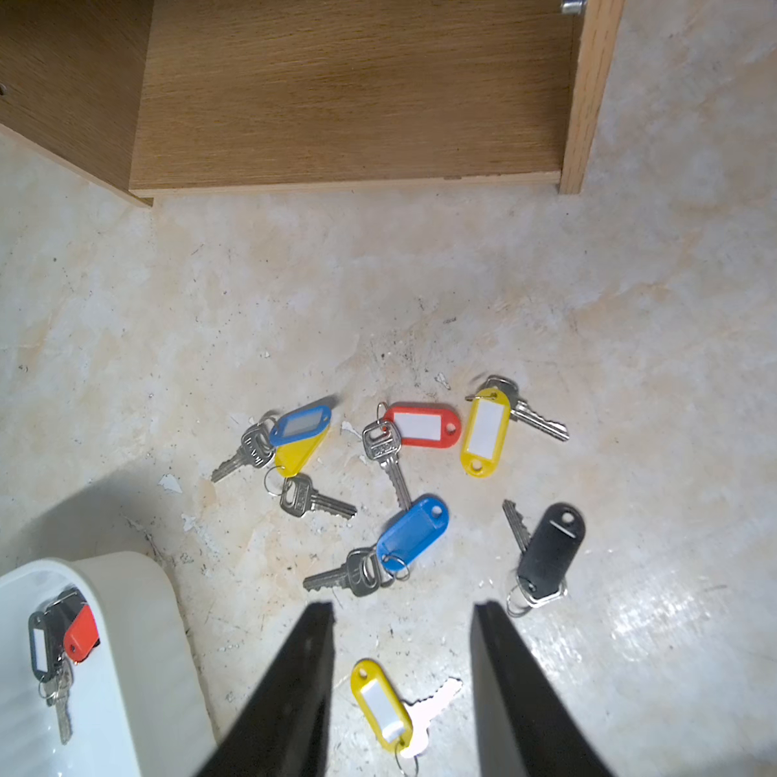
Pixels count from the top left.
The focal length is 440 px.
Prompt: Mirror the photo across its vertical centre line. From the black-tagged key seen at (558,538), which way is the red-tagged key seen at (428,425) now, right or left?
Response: right

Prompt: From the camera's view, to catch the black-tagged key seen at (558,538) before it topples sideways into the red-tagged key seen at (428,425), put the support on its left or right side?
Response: left

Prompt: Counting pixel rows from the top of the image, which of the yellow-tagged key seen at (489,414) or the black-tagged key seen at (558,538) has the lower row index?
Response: the yellow-tagged key

